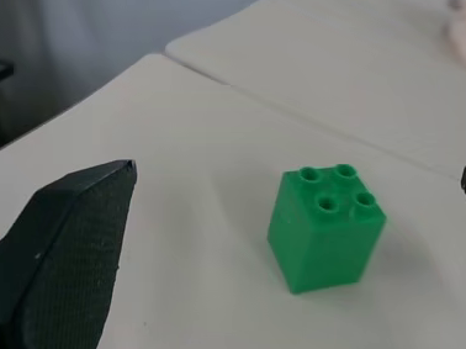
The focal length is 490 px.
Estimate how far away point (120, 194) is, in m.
0.09
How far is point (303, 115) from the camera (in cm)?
29.1
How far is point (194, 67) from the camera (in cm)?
32.7
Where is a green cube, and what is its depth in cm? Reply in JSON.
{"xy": [327, 225], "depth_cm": 17.4}
